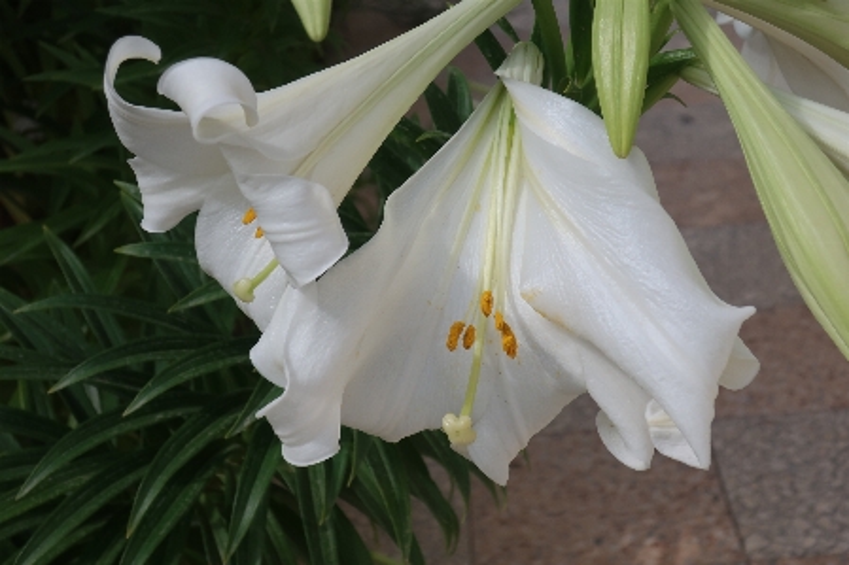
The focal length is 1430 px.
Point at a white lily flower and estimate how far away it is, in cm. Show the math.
Position in the image: (509, 303)
Edges: (252, 356), (694, 265)
Apparent size = sqrt((694 - 252)**2 + (356 - 265)**2) = 451 px
Real size ~ 13.0 cm
Distance from the camera = focal length * real size / apparent size = 1430 * 13.0 / 451 = 41.2 cm
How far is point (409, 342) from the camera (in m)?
0.42
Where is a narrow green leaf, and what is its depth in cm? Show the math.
Position in the image: (106, 433)
Edges: (19, 492), (203, 397)
Apparent size = sqrt((203 - 19)**2 + (492 - 397)**2) = 207 px
Real size ~ 9.3 cm
Distance from the camera = focal length * real size / apparent size = 1430 * 9.3 / 207 = 64.2 cm
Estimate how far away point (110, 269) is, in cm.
92.0
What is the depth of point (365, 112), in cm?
40.6
